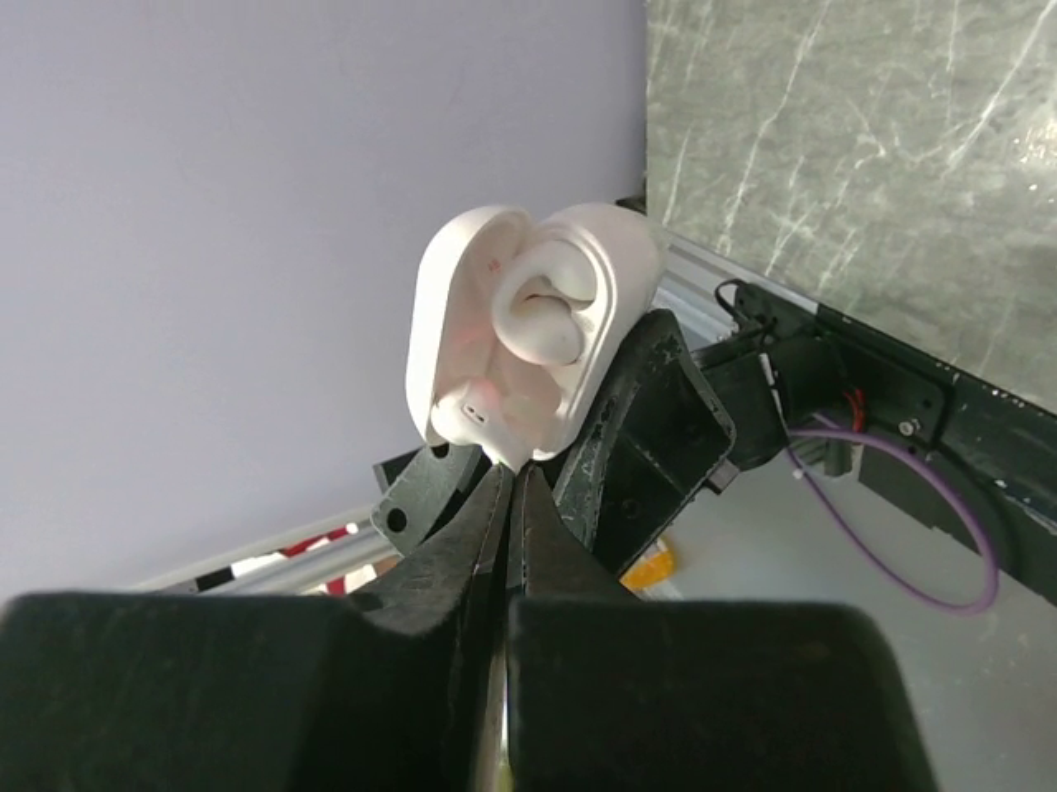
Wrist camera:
To pick up the small rounded white earbud near (x=552, y=281), how wide is it across? Report lengths in mm. -> Around 16 millimeters, I'd say.
I need the width of the charging case near (x=489, y=246). Report lengths in mm. -> About 42 millimeters.
How long is the small rounded white earbud near (x=552, y=281) physically? Report lengths in mm. -> I'd say 24 millimeters.
